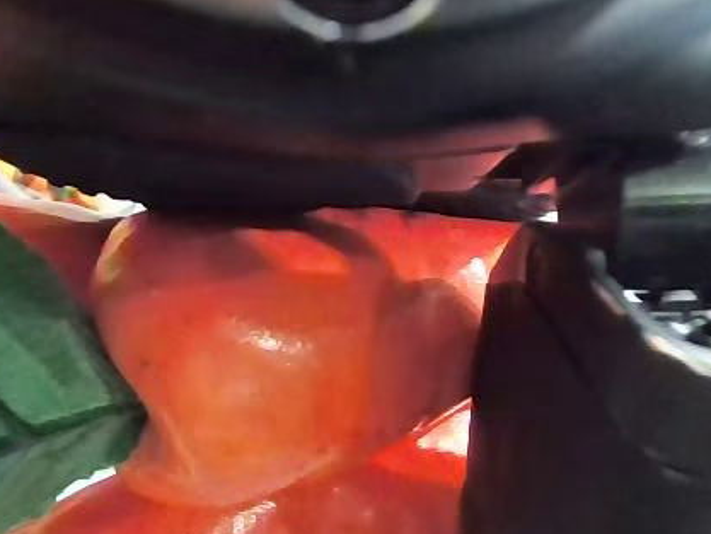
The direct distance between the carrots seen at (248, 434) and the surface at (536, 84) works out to 5 cm.
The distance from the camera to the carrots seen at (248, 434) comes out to 6 cm.
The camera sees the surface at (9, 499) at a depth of 6 cm.
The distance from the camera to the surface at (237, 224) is 7 cm.
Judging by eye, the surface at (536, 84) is 5 cm from the camera.
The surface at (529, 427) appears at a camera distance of 6 cm.
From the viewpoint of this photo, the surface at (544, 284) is 6 cm away.
